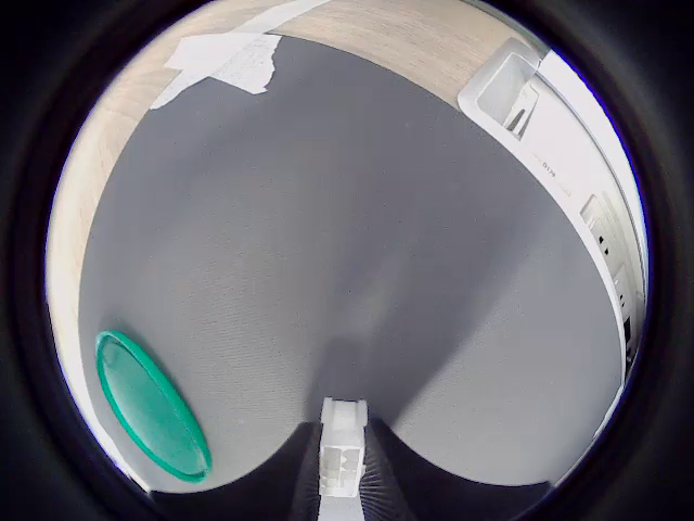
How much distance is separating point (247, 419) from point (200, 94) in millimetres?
120

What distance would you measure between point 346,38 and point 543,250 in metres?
0.101

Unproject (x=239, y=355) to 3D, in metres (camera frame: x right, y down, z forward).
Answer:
(-0.032, 0.025, 0.081)

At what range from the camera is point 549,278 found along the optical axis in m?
0.074

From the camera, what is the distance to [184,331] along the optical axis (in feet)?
0.271

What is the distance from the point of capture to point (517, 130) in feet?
0.267

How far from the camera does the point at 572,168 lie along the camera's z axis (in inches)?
3.27

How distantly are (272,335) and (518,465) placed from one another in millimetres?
119

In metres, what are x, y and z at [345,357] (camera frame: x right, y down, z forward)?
(-0.001, 0.023, 0.079)

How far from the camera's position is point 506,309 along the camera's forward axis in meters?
0.076

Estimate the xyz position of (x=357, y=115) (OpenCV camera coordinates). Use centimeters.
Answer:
(0.2, -4.4, 7.8)

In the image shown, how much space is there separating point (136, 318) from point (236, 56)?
4.44 inches

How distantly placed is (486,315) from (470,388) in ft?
0.073

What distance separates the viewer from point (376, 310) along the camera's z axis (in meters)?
0.078

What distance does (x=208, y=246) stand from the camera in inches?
3.20

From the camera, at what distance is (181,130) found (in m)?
0.082

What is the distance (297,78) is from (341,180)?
1.66 inches

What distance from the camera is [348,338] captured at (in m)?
0.079
